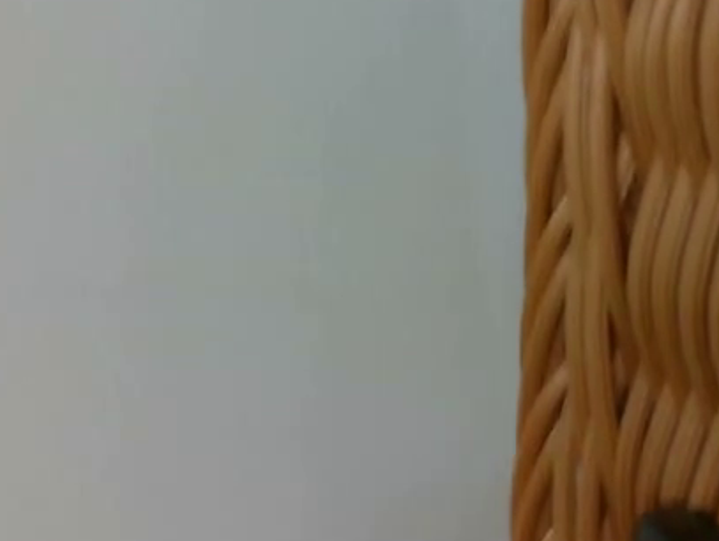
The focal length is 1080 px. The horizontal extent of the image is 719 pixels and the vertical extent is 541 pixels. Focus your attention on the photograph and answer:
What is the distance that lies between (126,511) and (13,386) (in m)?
0.037

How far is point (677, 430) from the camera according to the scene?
0.391 feet

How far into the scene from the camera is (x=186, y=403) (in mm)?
238

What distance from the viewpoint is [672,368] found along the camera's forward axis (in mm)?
118

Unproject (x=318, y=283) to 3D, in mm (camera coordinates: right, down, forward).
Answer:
(-9, 3, 241)

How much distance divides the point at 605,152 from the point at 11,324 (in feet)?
0.460

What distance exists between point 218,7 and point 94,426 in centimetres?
9.4

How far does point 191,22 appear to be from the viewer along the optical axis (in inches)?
9.12

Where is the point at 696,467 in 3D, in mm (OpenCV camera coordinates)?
(36, 21, 118)

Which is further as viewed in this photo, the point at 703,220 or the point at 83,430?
the point at 83,430

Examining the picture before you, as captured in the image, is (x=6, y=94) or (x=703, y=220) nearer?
(x=703, y=220)

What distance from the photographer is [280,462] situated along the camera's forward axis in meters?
0.241

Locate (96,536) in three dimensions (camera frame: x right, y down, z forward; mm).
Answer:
(-56, 56, 230)

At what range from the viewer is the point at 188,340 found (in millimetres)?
238

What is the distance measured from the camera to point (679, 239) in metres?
0.114

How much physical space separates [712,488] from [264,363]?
13.8cm

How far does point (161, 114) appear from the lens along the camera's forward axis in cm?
23.0

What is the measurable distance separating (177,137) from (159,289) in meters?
0.033

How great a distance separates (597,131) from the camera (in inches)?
4.88

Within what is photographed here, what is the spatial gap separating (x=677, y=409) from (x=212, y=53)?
146mm

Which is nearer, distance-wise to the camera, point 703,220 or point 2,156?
point 703,220
